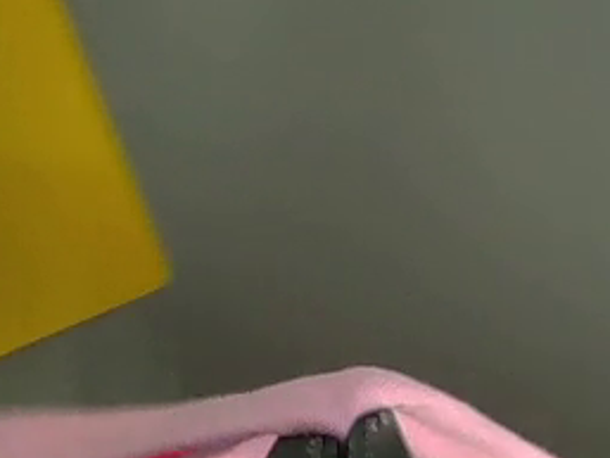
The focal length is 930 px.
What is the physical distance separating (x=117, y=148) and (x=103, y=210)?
32 mm

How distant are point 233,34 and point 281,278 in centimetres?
13.0

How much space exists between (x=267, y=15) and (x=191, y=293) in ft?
0.51

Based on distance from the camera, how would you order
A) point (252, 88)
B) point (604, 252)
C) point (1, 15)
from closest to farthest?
point (1, 15), point (252, 88), point (604, 252)

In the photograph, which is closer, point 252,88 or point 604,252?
point 252,88

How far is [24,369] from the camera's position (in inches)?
17.29

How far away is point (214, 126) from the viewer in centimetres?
48.8

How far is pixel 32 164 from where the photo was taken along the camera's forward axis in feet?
1.46

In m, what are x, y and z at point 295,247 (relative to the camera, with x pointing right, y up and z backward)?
(-0.005, -0.011, -0.500)

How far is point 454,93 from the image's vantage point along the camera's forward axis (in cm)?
54.9

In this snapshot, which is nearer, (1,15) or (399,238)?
(1,15)

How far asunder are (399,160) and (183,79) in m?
0.13

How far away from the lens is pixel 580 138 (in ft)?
1.92

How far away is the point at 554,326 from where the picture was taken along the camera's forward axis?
0.56 meters

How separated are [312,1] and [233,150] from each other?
9.6 centimetres

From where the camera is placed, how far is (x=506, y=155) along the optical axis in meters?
0.56

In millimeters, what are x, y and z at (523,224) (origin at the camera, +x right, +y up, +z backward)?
(133, 2, -561)

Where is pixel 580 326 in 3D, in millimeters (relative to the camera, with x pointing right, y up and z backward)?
(173, -61, -574)

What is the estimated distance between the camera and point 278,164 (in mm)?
501

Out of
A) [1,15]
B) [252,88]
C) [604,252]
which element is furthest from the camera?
[604,252]

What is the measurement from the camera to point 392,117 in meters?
0.53

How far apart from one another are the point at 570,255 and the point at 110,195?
28.7 cm
